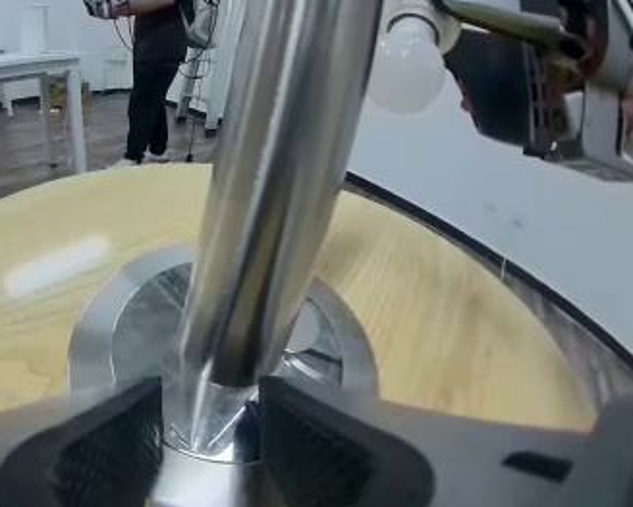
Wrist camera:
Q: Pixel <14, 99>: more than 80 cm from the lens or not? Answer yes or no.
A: yes
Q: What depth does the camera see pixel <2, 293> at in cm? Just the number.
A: 11.4
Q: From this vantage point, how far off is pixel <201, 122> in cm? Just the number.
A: 260.0
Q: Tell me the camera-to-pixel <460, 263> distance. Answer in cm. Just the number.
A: 33.6
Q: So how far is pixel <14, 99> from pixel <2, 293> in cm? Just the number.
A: 390.2
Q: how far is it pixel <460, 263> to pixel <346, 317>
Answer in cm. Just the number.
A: 21.7
